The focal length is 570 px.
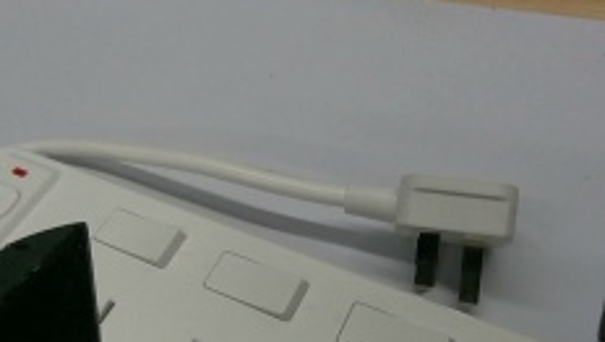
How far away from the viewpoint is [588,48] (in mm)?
254

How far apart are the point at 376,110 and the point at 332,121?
0.064 feet

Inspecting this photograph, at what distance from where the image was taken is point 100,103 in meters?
0.27

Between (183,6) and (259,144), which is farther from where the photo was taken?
(183,6)

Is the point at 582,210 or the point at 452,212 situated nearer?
the point at 452,212

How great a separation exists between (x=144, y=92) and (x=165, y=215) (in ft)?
0.32

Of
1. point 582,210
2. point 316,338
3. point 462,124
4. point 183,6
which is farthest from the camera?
point 183,6

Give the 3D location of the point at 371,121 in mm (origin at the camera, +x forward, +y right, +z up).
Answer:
(240, 29, 21)

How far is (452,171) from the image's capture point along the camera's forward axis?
0.22 m

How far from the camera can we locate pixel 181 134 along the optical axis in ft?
0.81

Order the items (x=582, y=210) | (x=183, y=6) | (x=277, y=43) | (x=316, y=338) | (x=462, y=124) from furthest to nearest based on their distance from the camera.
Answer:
1. (x=183, y=6)
2. (x=277, y=43)
3. (x=462, y=124)
4. (x=582, y=210)
5. (x=316, y=338)

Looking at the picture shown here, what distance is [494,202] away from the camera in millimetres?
166

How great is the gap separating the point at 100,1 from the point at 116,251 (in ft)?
0.63

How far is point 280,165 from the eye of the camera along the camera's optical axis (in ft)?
0.75

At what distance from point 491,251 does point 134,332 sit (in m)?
0.12

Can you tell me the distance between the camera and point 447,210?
0.17 m

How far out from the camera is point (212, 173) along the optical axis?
204 millimetres

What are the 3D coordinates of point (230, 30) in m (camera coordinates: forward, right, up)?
(0.291, -0.036, 0.071)

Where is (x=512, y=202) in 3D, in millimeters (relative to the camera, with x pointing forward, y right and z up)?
(166, 61, -9)

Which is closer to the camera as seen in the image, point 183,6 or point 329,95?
point 329,95

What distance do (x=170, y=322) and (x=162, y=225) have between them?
0.112 ft

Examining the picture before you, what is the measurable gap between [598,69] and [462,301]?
134 mm

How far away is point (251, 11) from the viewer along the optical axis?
0.30 metres
